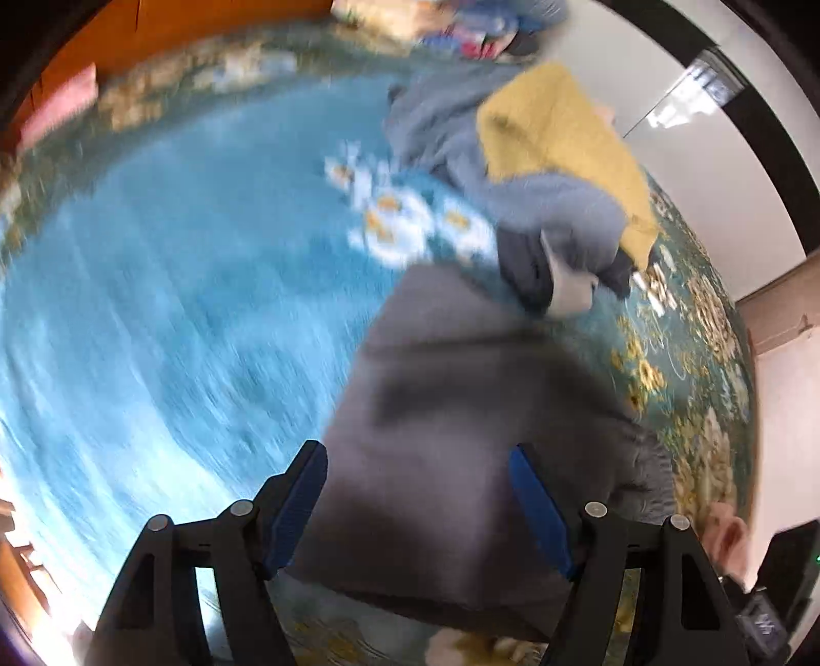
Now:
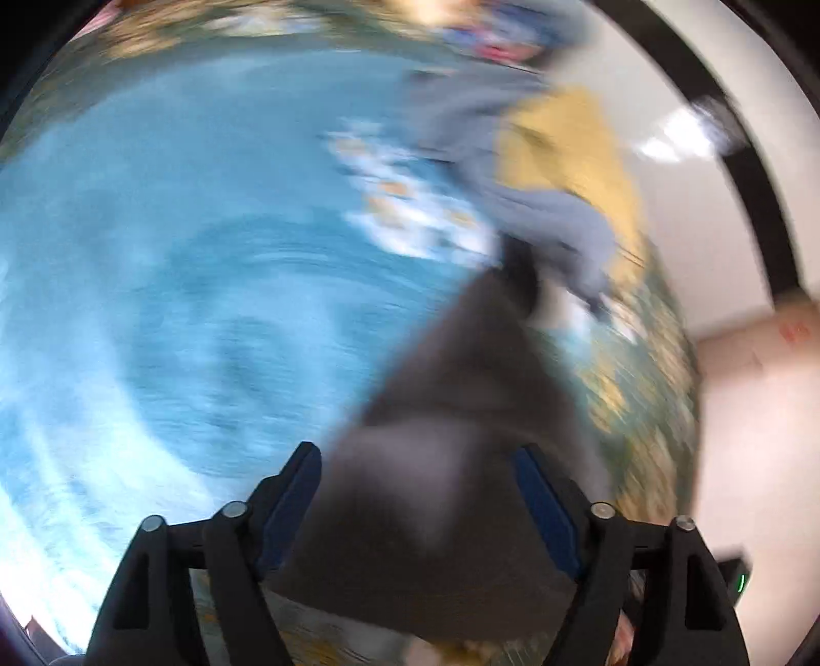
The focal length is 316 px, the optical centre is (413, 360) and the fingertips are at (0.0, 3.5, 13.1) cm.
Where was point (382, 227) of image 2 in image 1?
[378, 243]
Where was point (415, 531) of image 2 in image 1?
[424, 525]
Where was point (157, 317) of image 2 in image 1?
[177, 350]
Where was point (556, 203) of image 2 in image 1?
[546, 188]
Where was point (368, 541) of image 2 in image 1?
[380, 534]
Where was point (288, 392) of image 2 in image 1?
[298, 402]
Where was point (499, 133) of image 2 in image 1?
[474, 129]
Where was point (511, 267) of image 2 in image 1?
[510, 260]
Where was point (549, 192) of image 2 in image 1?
[537, 179]
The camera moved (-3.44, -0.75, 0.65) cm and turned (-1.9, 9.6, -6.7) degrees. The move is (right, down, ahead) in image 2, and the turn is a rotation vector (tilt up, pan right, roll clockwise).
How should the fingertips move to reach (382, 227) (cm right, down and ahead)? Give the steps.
Match in image 1: (378, 243)
Lens distortion: small
With the camera's turn undone = (378, 243) rotated by (1.9, -9.6, 6.7) degrees = (338, 221)
Shift in x = 338 - 382 = -44 px
Pixels from centre = 338 - 413 = -75 px
Depth = (focal length * move right - pixels from centre * move ahead) / shift = (316 * (-3.44) - (-75) * 0.65) / (-44) = (-1087.04 - (-48.75)) / (-44) = -1038.29 / (-44) = 23.6 cm
Right of the camera ≈ -2.5 cm
Down from the camera ≈ -10.6 cm
Offset = (right, down, depth) - fingertips = (-2.5, -10.6, 23.6) - (0.0, 3.5, 13.1) = (-2.5, -14.1, 10.5) cm
Would closing now pinch that exact spot? no
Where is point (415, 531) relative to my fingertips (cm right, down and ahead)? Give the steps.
Match in image 1: (424, 525)
Lens distortion: large, but it has little effect on this depth
With the camera's turn undone = (424, 525) rotated by (1.9, -9.6, 6.7) degrees = (352, 511)
Shift in x = 352 - 415 = -63 px
Pixels from centre = 352 - 413 = -61 px
Depth = (focal length * move right - pixels from centre * move ahead) / shift = (316 * (-3.44) - (-61) * 0.65) / (-63) = (-1087.04 - (-39.65)) / (-63) = -1047.39 / (-63) = 16.6 cm
Right of the camera ≈ 0.1 cm
Down from the camera ≈ 10.0 cm
Offset = (right, down, depth) - fingertips = (0.1, 10.0, 16.6) - (0.0, 3.5, 13.1) = (0.1, 6.5, 3.5) cm
Would closing now pinch that exact spot? no
